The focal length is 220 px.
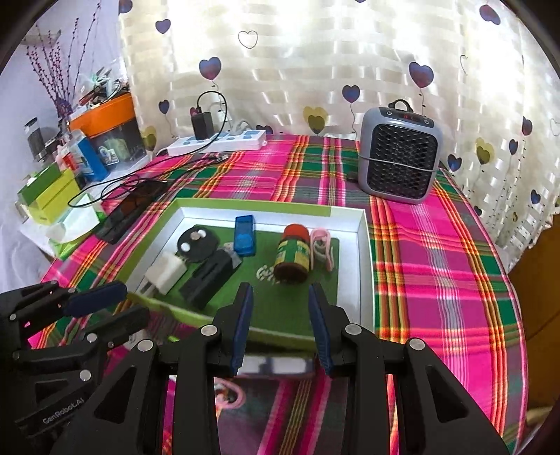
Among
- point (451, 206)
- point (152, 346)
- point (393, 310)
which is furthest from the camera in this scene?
point (451, 206)

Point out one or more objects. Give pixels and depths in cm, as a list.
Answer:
- blue USB stick [244,235]: 23.3 cm
- pink clip [324,247]: 21.4 cm
- white charger [165,273]: 19.4 cm
- green-rimmed white box [364,252]: 20.0 cm
- black disc [198,243]: 22.7 cm
- red-capped jar [293,254]: 18.9 cm

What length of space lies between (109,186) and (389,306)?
2.035 ft

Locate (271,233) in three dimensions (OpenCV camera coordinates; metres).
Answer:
(-0.009, -0.001, 0.253)

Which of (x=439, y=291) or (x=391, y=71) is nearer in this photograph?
(x=439, y=291)

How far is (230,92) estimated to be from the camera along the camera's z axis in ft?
1.481

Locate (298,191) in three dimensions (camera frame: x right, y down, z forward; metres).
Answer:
(0.030, -0.065, 0.317)

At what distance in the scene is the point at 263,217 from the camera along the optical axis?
0.257 meters

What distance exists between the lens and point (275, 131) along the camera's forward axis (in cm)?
51.9

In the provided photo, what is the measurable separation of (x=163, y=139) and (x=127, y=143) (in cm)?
11.6

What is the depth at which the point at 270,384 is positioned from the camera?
13.8 centimetres

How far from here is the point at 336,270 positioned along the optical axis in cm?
21.0

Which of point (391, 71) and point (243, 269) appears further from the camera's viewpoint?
point (391, 71)

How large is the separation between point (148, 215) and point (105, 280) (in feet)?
0.428

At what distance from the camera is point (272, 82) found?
42.0 cm

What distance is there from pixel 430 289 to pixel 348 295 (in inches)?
3.68

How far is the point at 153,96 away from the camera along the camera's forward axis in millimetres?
429

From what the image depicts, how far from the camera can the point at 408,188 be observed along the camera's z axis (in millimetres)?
256
